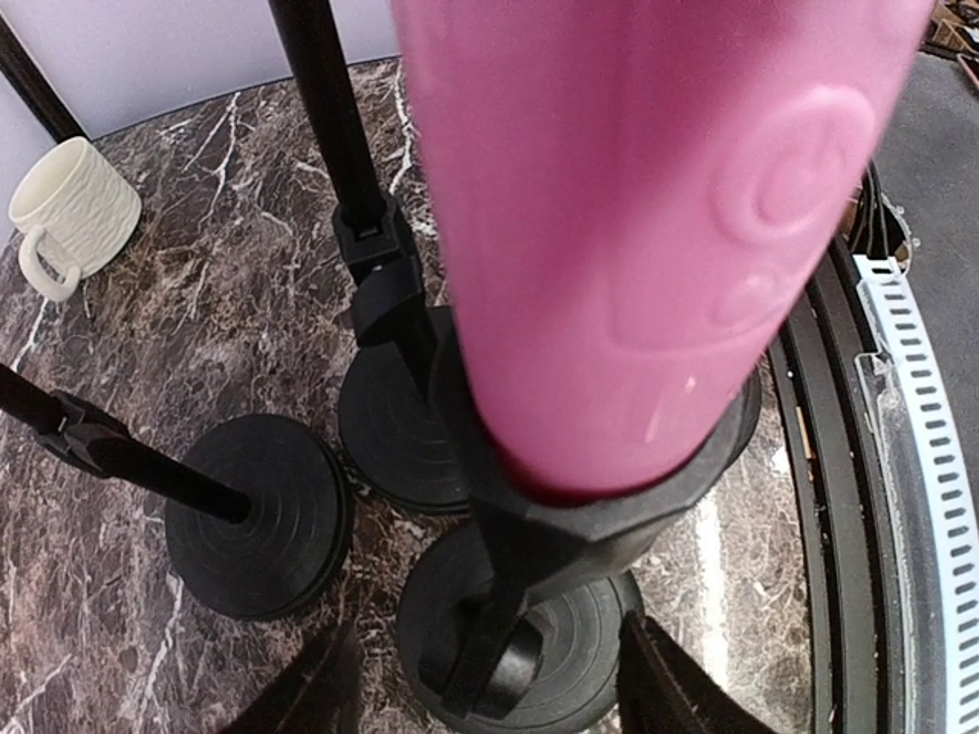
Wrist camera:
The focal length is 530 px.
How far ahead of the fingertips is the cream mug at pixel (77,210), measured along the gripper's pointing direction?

Close to 0.272 m.

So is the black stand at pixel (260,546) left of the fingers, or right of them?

Left, judging by the image.

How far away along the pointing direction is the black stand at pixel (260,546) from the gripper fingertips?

I'd say 0.116 m.

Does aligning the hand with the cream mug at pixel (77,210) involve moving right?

No

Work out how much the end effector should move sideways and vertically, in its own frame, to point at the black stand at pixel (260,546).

You'd move 0.110 m to the left and 0.088 m down.

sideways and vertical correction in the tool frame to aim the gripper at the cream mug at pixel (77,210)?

The sideways and vertical offset from the gripper's axis to the cream mug at pixel (77,210) is 0.315 m to the left and 0.073 m up.

